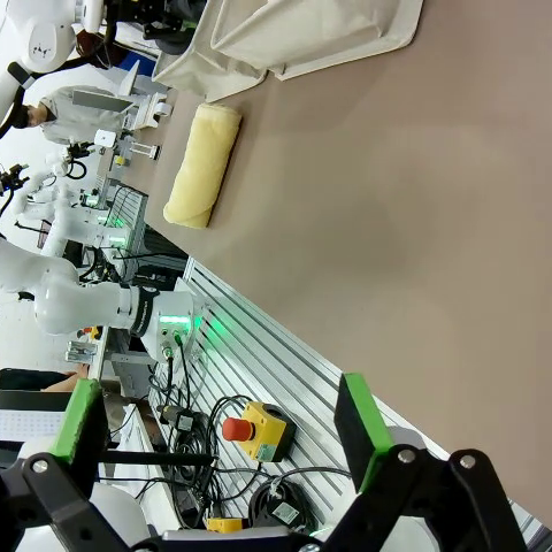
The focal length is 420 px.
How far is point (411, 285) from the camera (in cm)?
31.6
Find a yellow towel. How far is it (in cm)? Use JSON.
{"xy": [214, 129], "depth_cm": 64.4}
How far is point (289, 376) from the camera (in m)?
0.677
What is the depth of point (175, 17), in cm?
62.7
